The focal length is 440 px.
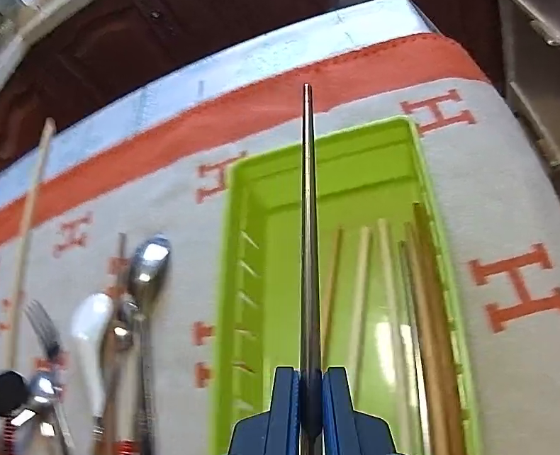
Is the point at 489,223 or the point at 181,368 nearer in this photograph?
the point at 489,223

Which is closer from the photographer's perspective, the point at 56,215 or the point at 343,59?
the point at 343,59

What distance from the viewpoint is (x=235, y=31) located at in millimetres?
954

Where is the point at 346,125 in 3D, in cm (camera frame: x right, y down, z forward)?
(5.0, -7.9, 32.7)

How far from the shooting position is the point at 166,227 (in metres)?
0.343

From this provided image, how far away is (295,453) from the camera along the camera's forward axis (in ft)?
0.265

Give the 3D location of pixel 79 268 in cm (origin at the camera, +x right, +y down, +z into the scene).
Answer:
(-18.3, 3.3, 36.6)

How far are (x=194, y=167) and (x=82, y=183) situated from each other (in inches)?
6.48

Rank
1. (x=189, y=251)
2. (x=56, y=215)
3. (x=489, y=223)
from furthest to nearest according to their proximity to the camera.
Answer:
1. (x=56, y=215)
2. (x=189, y=251)
3. (x=489, y=223)

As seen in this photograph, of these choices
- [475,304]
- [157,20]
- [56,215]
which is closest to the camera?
[475,304]

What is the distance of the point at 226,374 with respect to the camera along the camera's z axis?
202 mm

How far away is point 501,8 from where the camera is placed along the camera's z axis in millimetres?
856

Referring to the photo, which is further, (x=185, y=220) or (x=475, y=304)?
(x=185, y=220)

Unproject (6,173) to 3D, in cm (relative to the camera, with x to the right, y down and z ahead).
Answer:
(-44.5, -9.9, 60.6)

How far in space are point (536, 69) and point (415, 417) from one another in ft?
3.093

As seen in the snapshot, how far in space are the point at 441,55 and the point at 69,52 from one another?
0.940 metres

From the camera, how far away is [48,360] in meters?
0.318

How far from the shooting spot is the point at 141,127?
467 millimetres

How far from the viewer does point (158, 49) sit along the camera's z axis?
96.7 centimetres

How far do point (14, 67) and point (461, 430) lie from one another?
3.507ft

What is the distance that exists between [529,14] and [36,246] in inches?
38.03

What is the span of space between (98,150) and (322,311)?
0.369 m

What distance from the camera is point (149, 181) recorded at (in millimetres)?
390
